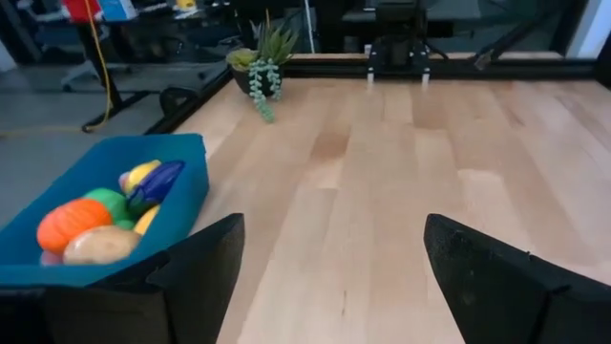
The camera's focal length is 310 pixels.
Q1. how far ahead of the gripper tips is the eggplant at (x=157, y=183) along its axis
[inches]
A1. 7.6 inches along the approach axis.

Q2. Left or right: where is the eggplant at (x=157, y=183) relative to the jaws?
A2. Easy: left.

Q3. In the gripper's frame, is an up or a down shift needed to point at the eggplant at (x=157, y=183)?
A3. It's down in the gripper's frame.

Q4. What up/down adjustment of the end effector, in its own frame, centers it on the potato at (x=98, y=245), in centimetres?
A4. Go 7.3 centimetres down.

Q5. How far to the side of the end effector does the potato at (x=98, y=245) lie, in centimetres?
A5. My estimate is 16.9 centimetres left.

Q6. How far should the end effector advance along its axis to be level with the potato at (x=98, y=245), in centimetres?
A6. 10.3 centimetres ahead.

